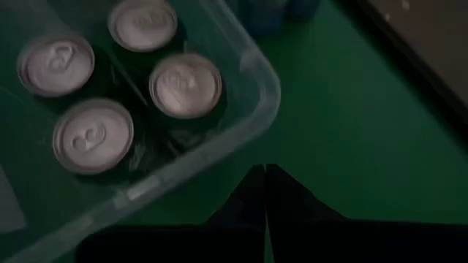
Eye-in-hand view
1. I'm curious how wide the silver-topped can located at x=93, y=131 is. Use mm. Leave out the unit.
55
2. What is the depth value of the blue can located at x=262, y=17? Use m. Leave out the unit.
0.305
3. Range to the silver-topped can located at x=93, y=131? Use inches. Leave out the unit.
6.6
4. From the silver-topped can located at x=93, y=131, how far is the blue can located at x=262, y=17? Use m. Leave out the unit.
0.242
